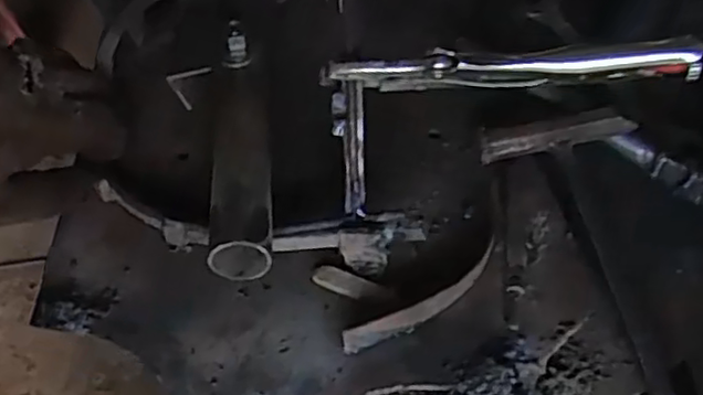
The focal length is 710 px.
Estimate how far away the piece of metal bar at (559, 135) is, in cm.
42.9
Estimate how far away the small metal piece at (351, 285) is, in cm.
38.3
